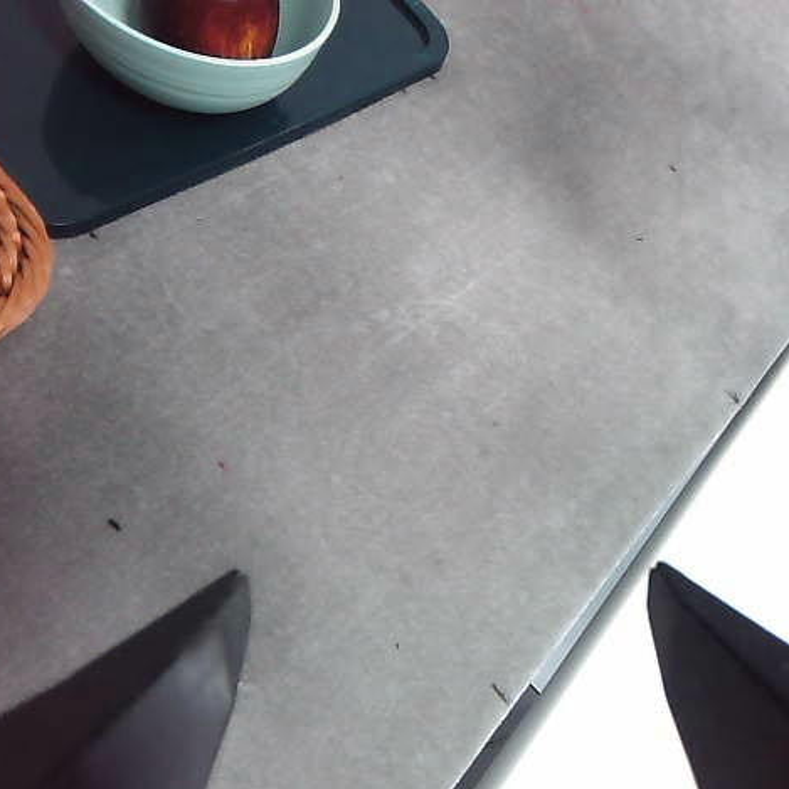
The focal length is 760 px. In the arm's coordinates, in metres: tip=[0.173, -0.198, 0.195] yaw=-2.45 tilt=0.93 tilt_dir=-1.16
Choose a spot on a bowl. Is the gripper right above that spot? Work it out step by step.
Bowl: at (189, 76)
Where the gripper would land: (278, 730)
Offset right in the picture ≈ -0.073 m
Offset up in the picture ≈ 0.237 m
Picture right, in the arm's axes = (cos(yaw), sin(yaw)) = (cos(-2.45), sin(-2.45)) = (-0.770, -0.638)
Picture up, in the arm's axes = (-sin(yaw), cos(yaw)) = (0.638, -0.770)
Move = offset right · picture right + offset up · picture up = -0.073 · (-0.770, -0.638) + 0.237 · (0.638, -0.770) = (0.207, -0.136) m
New position = tip + move = (0.173, -0.198) + (0.207, -0.136) = (0.380, -0.334) m
Length of the move = √(0.207² + (-0.136)²) = 0.248 m
Lined up (within 0.02 m)? 0.248 ≥ 0.02, so no
